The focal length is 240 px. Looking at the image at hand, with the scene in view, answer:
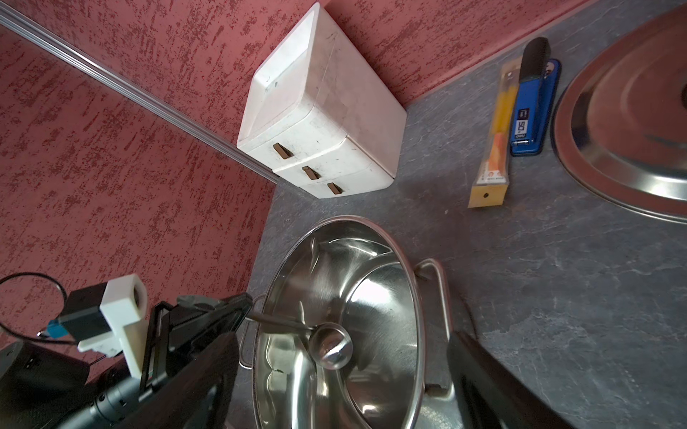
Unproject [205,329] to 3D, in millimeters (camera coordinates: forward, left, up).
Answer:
(251, 139, -116)

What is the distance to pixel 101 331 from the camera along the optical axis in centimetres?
19.7

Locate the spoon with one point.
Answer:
(331, 346)

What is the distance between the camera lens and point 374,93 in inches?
18.96

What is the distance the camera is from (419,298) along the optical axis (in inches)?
8.24

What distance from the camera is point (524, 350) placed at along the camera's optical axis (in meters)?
0.273

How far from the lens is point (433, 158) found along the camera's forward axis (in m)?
0.464

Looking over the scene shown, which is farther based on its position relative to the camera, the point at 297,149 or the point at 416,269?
the point at 297,149

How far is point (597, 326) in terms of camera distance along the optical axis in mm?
242

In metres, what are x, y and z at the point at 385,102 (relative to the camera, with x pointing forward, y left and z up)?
(0.510, -0.099, 0.213)

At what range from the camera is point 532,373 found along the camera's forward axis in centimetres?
26.1

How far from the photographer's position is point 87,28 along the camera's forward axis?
22.27 inches

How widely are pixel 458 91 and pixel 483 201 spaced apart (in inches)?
9.68

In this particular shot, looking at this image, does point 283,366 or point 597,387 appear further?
point 283,366

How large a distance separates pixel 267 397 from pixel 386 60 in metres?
0.609

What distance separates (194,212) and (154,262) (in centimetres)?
17.1

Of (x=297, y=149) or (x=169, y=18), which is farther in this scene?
(x=169, y=18)

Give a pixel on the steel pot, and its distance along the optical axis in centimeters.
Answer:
(375,292), 43.3 centimeters

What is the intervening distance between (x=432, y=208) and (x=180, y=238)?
723mm
